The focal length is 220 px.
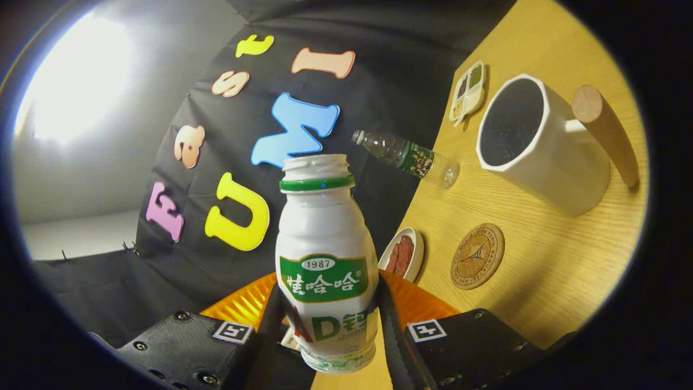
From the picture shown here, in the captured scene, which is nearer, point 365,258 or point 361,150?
point 365,258

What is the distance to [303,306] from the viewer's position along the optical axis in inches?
3.82

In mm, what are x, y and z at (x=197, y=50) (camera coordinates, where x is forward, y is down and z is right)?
(822, -1046, -931)

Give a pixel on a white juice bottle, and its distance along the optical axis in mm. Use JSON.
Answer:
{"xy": [325, 257], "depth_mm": 95}

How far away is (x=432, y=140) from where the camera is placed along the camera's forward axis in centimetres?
71.2

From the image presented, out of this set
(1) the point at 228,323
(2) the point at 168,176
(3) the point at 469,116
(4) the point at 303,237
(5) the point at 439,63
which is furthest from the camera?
(2) the point at 168,176

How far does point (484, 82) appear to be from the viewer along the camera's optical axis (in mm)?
316

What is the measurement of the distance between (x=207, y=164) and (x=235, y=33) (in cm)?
95.1

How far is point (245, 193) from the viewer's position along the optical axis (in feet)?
2.559

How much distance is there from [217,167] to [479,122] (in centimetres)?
92.5

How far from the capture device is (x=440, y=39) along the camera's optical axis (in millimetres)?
653

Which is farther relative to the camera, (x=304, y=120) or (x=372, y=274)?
(x=304, y=120)

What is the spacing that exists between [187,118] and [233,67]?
0.392m

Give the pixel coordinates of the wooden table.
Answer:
(541, 271)

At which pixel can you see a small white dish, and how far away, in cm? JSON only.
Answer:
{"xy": [403, 253], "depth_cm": 36.4}

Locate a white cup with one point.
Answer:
[534,144]

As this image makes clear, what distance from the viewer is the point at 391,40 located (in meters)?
0.698

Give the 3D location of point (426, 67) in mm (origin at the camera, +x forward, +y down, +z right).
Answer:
(689, -576, 330)

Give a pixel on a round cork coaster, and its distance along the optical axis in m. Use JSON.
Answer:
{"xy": [476, 255], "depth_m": 0.193}

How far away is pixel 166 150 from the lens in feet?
2.819

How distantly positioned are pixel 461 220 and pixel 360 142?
0.723 ft

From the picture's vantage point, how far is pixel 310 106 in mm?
766

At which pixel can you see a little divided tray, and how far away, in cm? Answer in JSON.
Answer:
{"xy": [467, 91], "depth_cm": 39.0}
